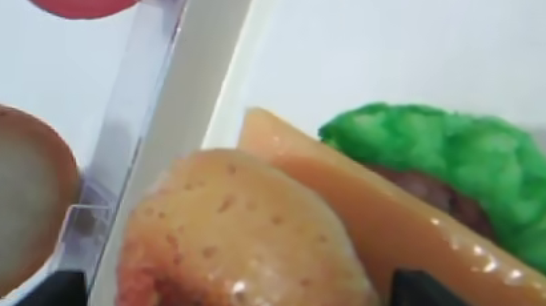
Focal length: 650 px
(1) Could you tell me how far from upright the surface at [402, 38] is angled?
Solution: 90°
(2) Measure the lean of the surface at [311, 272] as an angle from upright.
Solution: 31°
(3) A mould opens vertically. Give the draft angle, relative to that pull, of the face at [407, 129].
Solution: 84°
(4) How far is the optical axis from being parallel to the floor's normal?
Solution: 42°
